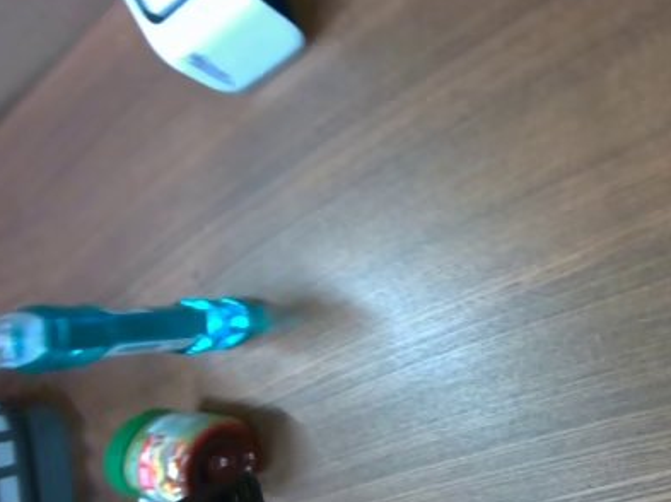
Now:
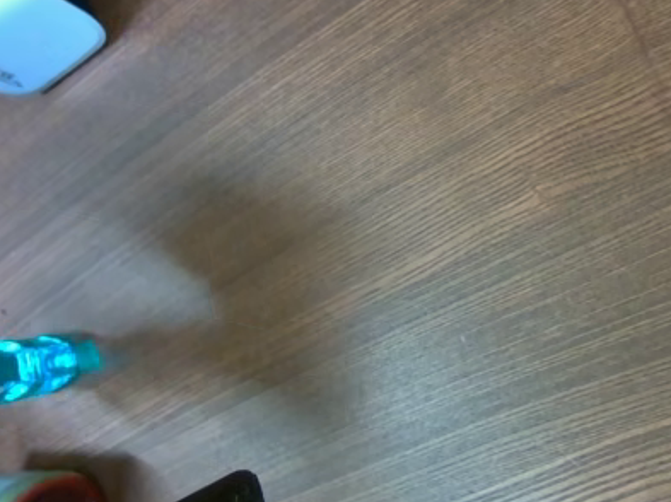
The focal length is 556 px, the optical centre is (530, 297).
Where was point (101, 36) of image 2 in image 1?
[299, 42]
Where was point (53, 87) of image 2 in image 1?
[254, 86]
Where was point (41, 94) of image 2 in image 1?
[244, 91]
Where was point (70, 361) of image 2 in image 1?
[244, 322]
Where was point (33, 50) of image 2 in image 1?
[247, 54]
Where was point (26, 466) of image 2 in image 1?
[200, 409]
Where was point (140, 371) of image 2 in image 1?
[299, 338]
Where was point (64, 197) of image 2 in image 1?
[252, 180]
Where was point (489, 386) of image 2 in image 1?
[618, 387]
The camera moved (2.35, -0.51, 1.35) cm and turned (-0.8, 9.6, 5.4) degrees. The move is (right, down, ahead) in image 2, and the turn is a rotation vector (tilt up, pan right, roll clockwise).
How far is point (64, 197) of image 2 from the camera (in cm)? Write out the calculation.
In image 1: (252, 180)
Lens distortion: too large to triangulate
Estimated depth: about 36.2 cm
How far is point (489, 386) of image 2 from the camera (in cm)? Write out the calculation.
In image 1: (618, 387)
Lens distortion: small
With the camera's turn undone = (618, 387) rotated by (0.8, -9.6, -5.4) degrees = (532, 374)
Parallax in x = 532 - 489 = 43 px
Pixels from centre = 532 - 530 = 2 px
Depth = (focal length * move right - pixels from centre * move ahead) / parallax = (556 * 2.35 - 2 * 1.35) / 43 = (1306.6 - 2.7) / 43 = 1303.9 / 43 = 30.3 cm
